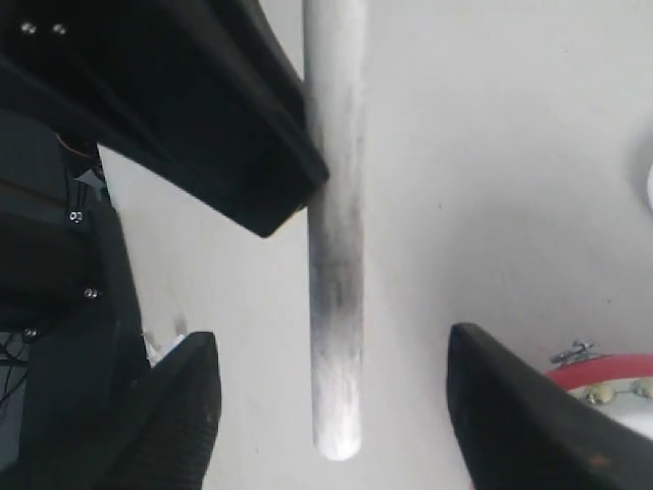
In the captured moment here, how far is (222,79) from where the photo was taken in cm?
10.1

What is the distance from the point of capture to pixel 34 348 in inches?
16.74

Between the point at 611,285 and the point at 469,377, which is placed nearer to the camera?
the point at 469,377

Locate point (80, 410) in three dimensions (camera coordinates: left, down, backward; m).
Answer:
(0.203, 0.154, -0.421)

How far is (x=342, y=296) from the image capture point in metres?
0.123

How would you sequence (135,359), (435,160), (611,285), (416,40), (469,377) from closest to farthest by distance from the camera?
(469,377) < (611,285) < (435,160) < (416,40) < (135,359)

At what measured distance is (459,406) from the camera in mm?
111

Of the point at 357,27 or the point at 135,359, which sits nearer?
the point at 357,27

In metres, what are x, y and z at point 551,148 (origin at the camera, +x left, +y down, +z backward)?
(-0.137, -0.046, -0.307)

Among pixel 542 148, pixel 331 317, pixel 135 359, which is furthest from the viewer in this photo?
pixel 135 359

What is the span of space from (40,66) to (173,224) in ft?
1.097

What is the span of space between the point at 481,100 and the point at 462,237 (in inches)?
3.67

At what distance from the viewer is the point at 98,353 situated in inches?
15.76

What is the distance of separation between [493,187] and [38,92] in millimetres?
270

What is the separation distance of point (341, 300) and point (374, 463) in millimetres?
219

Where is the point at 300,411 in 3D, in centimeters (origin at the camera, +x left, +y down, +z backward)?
(1.6, 12.2, -33.1)

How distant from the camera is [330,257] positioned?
121mm

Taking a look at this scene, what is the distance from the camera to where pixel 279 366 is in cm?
34.6

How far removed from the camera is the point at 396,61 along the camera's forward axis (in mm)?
370

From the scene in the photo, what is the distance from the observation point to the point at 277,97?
0.114 metres

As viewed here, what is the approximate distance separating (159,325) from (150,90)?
0.330m

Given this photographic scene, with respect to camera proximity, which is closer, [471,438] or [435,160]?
[471,438]

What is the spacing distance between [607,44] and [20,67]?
323 mm
